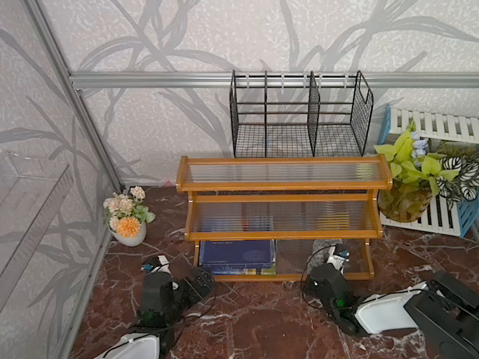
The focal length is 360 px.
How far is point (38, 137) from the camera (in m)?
0.87
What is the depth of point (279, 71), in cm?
96.5
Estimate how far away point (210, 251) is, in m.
1.01
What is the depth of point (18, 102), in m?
0.81
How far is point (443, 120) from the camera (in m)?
1.02
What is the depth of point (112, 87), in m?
1.00
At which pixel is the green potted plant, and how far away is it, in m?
(415, 176), 0.927 m
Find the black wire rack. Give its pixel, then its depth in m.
(274, 114), 1.071 m
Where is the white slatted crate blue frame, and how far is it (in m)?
(441, 131), 0.987 m
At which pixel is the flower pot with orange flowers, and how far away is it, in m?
(128, 219), 0.999 m
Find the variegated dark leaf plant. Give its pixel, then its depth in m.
(469, 163), 0.913 m
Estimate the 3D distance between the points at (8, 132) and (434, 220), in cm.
113.2
